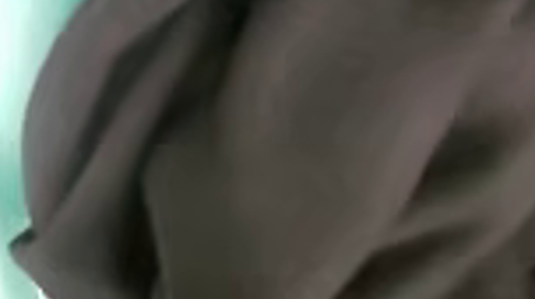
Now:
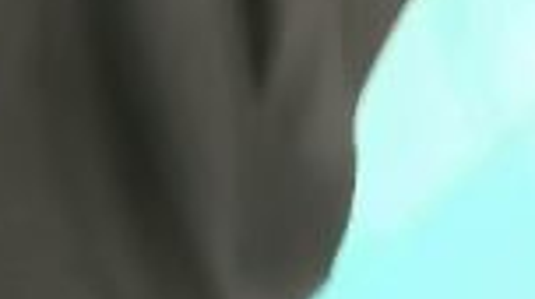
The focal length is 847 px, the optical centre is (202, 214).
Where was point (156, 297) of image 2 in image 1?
out of view
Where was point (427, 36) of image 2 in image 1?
out of view
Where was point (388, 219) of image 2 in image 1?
out of view
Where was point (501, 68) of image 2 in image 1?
out of view
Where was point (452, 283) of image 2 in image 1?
out of view
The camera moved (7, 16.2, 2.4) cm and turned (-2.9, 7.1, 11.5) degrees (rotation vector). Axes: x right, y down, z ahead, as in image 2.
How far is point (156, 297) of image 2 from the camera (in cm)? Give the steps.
Same point in image 1: out of view, so can't triangulate
Depth ≈ 31.3 cm
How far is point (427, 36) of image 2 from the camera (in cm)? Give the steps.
Same point in image 1: out of view, so can't triangulate
Depth ≈ 33.1 cm
